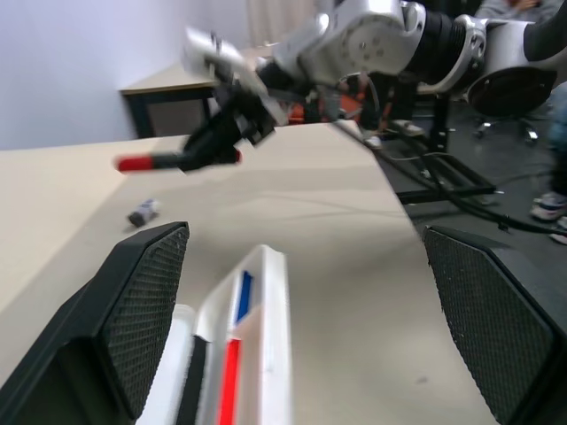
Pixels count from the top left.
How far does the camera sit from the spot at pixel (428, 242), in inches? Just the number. 4.1
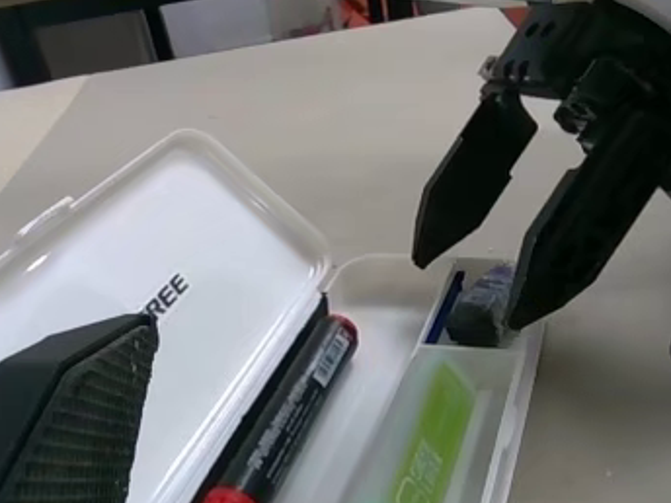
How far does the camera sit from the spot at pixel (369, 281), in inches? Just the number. 13.6
